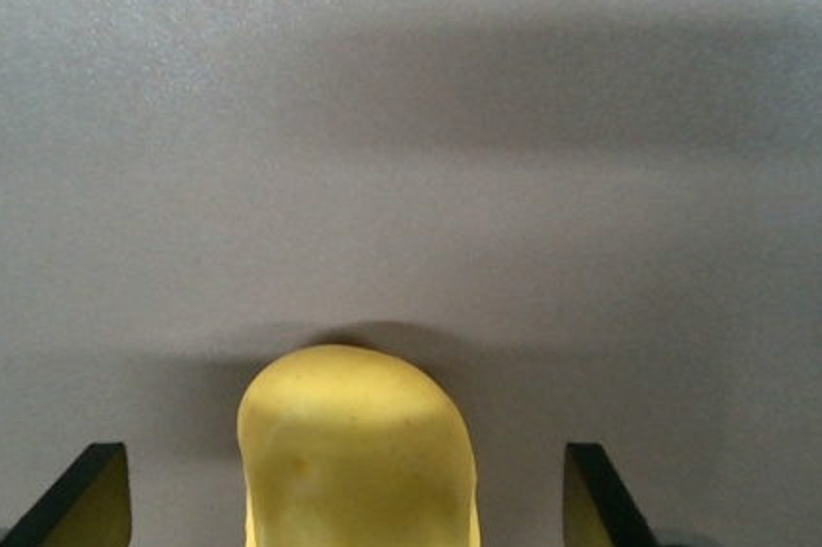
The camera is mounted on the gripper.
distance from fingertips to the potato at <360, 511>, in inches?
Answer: approx 0.6 inches
